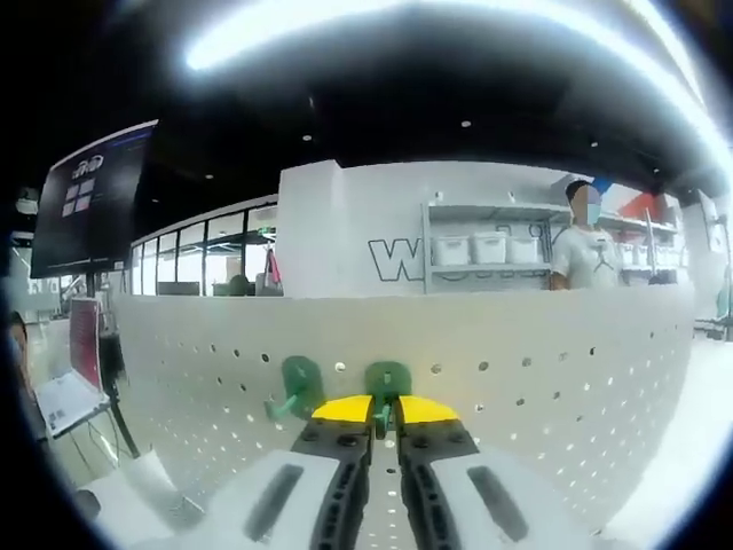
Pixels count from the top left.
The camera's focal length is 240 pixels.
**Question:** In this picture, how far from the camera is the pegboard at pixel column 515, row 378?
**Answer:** From the viewpoint of this photo, the pegboard at pixel column 515, row 378 is 11.1 cm away.

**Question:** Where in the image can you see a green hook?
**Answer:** column 387, row 384

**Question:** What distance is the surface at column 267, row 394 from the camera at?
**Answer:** In camera coordinates, the surface at column 267, row 394 has a depth of 13.3 cm.

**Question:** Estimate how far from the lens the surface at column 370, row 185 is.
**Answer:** In camera coordinates, the surface at column 370, row 185 has a depth of 269.1 cm.

